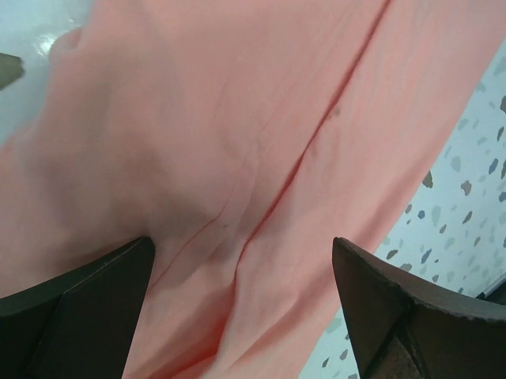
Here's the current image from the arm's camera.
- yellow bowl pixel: not found
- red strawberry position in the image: red strawberry not found
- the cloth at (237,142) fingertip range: 49 mm
